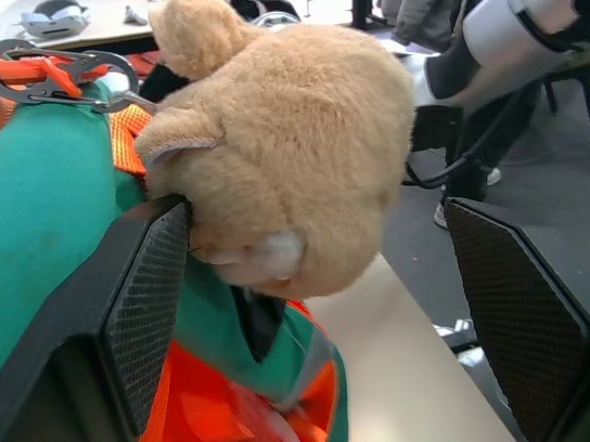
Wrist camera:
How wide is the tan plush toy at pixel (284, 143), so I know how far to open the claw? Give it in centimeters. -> ~7.4 cm
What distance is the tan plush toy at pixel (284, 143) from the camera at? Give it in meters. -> ~0.110 m
